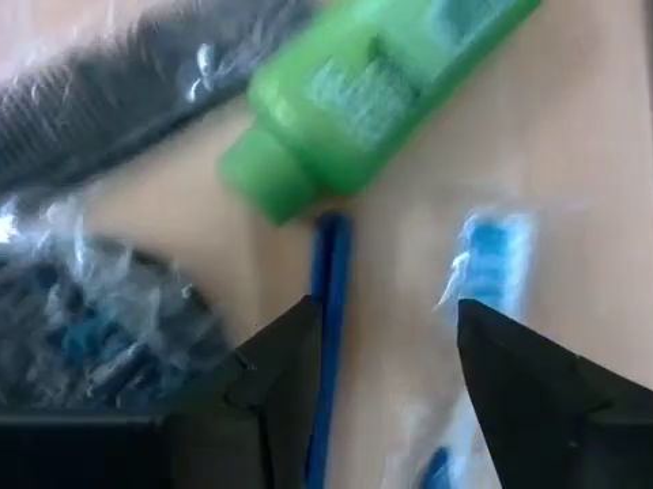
Question: If the wrist camera were aimed at the round dark packet located at (x=31, y=326), which way should it pan to aim at the green mini bottle located at (x=365, y=88), right or left?
Answer: right

Question: In a NumPy image array indexed as img[row, col] with row 0 at the top, is the row index of the dark comb located at (x=71, y=110) larger than that of the round dark packet located at (x=31, y=326)?
Answer: no

Question: If a scanner read the photo column by column starting from the left, which would it reach first: the green mini bottle located at (x=365, y=88) or the round dark packet located at (x=31, y=326)?
Answer: the round dark packet

Question: Counting pixel rows from the top of the image, which of the round dark packet located at (x=31, y=326) or the green mini bottle located at (x=365, y=88) has the lower row index?
Answer: the green mini bottle

Question: Swiping the dark comb located at (x=71, y=110) away from the gripper: right or left, from the camera's view?
Answer: left

